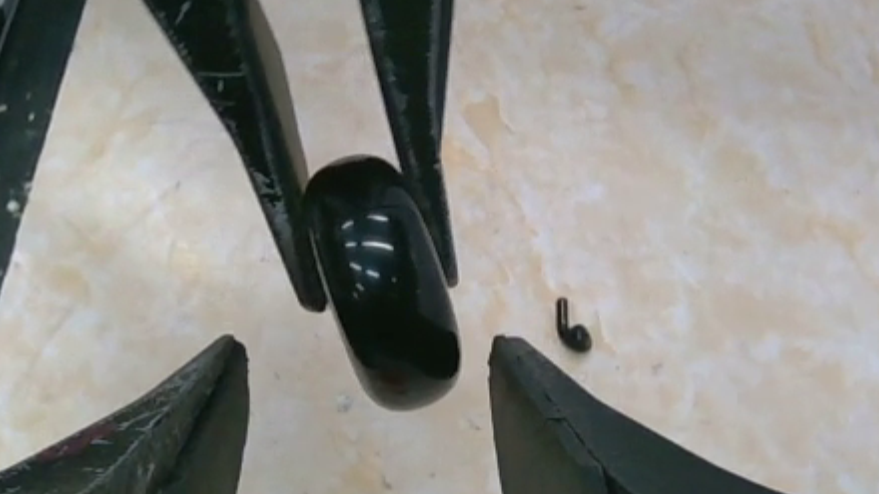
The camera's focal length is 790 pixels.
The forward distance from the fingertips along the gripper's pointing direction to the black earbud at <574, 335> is 152 mm.
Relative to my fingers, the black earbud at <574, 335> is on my right.
